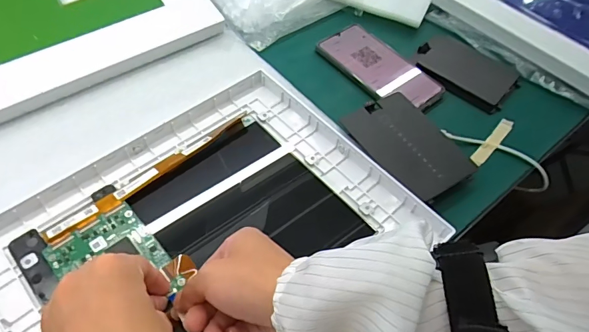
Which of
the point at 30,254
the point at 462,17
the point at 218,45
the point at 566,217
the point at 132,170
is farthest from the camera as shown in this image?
the point at 566,217

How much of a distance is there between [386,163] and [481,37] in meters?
0.27

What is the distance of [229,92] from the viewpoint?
434mm

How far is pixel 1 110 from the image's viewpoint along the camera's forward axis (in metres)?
0.40

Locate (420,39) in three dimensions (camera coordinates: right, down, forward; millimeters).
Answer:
(160, -160, 530)

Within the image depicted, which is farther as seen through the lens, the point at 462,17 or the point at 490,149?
the point at 462,17

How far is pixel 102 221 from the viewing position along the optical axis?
33.9 centimetres

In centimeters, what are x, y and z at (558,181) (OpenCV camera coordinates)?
(80.7, 4.6, 128.0)

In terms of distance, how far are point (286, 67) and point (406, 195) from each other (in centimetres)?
21.1

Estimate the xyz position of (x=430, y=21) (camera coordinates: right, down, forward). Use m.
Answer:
(0.177, -0.190, 0.549)

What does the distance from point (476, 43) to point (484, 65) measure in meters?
0.05

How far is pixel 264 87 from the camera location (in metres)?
0.45

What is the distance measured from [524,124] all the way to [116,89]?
1.434ft

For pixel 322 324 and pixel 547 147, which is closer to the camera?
pixel 322 324

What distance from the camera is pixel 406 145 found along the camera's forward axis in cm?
41.6

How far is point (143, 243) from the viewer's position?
0.33m

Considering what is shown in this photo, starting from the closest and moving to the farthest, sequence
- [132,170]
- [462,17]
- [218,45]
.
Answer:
[132,170]
[218,45]
[462,17]

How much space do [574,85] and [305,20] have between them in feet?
1.09

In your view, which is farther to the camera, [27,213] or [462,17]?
[462,17]

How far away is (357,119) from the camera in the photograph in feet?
1.41

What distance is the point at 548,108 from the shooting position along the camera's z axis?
1.554 ft

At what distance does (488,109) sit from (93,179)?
41.7cm

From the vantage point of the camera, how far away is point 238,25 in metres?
0.51
